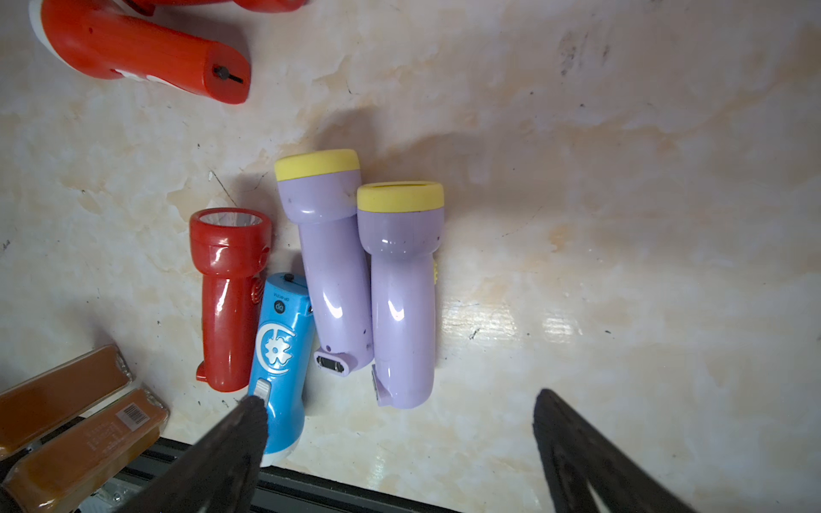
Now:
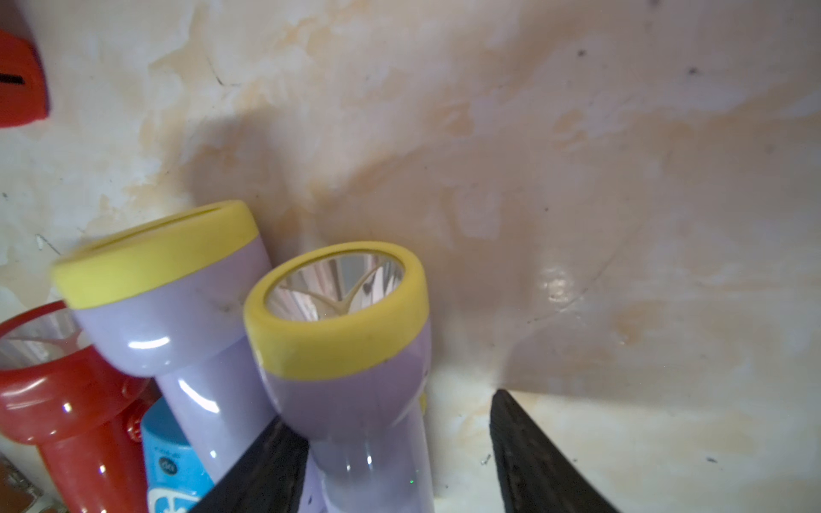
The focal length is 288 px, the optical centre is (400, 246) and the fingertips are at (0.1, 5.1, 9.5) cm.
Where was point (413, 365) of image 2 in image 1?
[434, 222]
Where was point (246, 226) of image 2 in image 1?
[356, 161]
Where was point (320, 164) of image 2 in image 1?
[396, 137]
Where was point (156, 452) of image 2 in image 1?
[274, 297]
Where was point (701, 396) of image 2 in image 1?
[598, 285]
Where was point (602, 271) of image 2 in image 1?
[542, 206]
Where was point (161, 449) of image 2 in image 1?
[278, 295]
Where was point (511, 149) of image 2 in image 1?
[497, 136]
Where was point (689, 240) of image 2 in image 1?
[586, 190]
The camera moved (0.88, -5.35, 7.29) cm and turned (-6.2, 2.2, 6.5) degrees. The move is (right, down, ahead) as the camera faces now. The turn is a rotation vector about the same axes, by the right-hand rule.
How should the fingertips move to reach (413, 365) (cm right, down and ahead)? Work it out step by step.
In image 1: (434, 222)
Lens distortion: small
With the camera's turn undone = (434, 222) rotated by (6.2, -2.2, -6.5) degrees = (419, 187)
Shift in y = 187 − 365 = -178 px
Pixels from centre = 187 − 246 = -59 px
Depth = (focal length × move down − pixels from centre × move ahead) / shift = (288 × (-5.35) − (-59) × 7.29) / (-178) = (-1540.8 − (-430.11)) / (-178) = -1110.69 / (-178) = 6.2 cm
Right of the camera ≈ 0.3 cm
Down from the camera ≈ 2.4 cm
Offset = (right, down, depth) − fingertips = (0.3, 2.4, 6.2) − (0.1, 5.1, 9.5) = (0.2, -2.7, -3.3) cm
Would closing now pinch that exact spot? no
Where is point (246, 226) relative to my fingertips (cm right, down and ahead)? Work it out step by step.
In image 1: (356, 161)
Lens distortion: small, but non-square pixels can throw off triangulation
Estimated depth ≈ 8.4 cm
Right of the camera = (x − centre x) × depth / focal length = (246 − 400) × 8.4 / 288 = -4.5 cm
Down from the camera = (y − centre y) × depth / focal length = (226 − 246) × 8.4 / 288 = -0.6 cm
Offset = (right, down, depth) − fingertips = (-4.5, -0.6, 8.4) − (0.1, 5.1, 9.5) = (-4.6, -5.7, -1.1) cm
Would closing now pinch that exact spot? no
